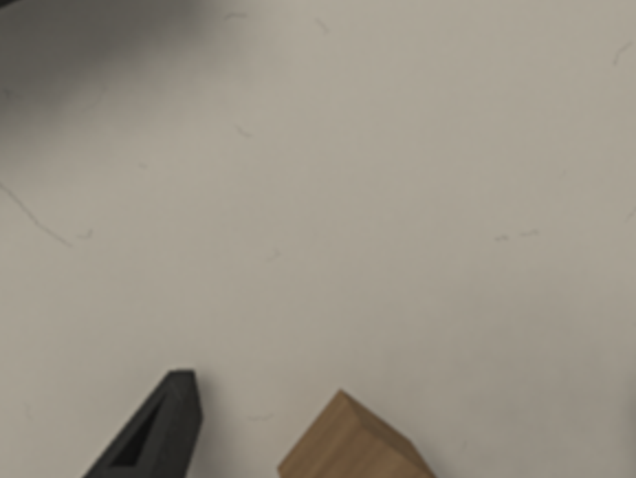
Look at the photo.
camera-to-spot at pixel (183, 459) distance: 0.148 meters.
distance to the spot at pixel (355, 353) minus distance to the spot at pixel (58, 18): 0.022 meters.
camera depth of the spot at pixel (476, 333): 0.173 meters.
depth of the spot at pixel (436, 111): 0.163 meters.
the spot at pixel (436, 111)–the spot at pixel (183, 459) distance: 0.084 meters.
